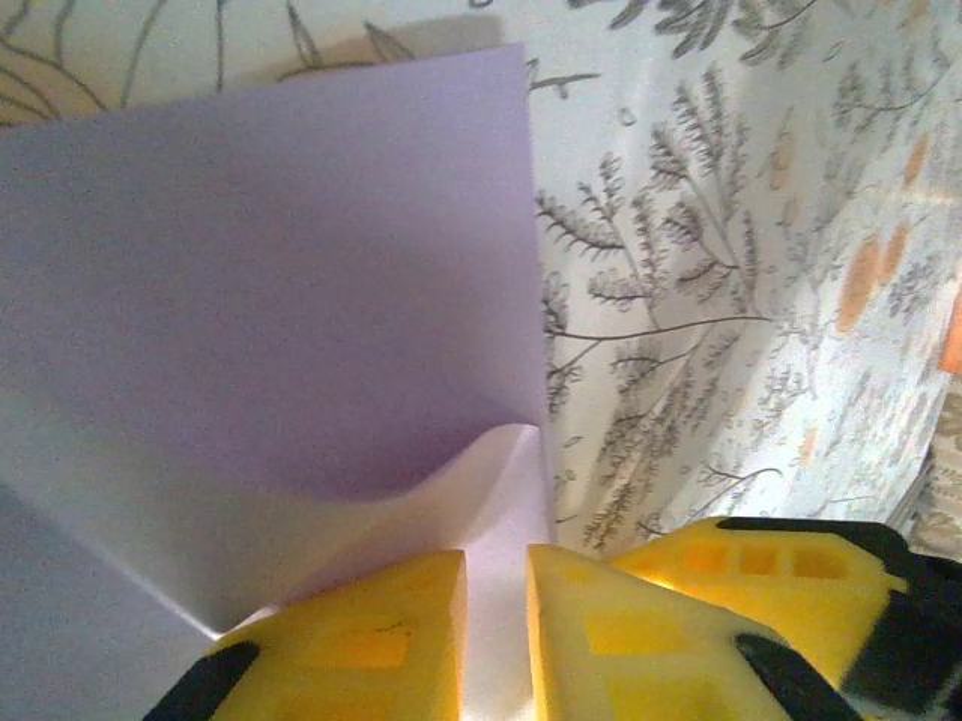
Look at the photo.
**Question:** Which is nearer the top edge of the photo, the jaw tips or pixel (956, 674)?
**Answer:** the jaw tips

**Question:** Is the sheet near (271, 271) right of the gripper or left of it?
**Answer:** left

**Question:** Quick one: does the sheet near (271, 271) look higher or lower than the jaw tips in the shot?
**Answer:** higher

